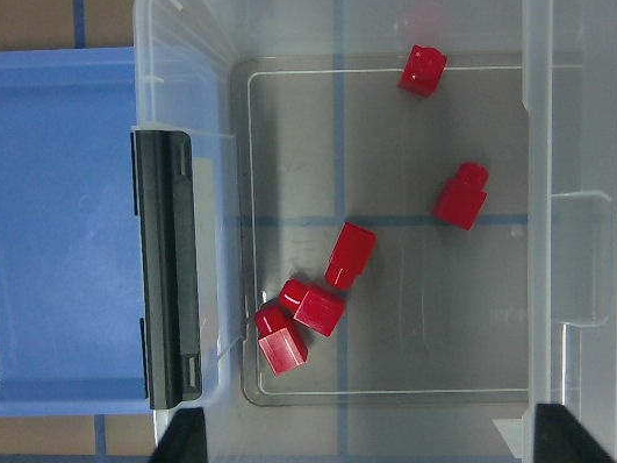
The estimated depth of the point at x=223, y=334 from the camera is 45.2 centimeters.
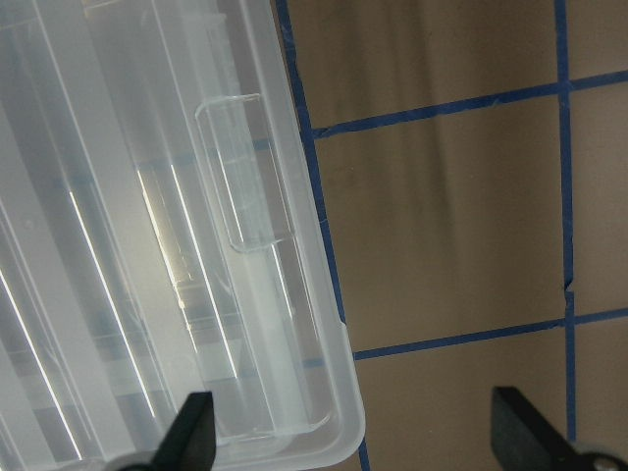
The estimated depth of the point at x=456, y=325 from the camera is 48.3 centimeters.
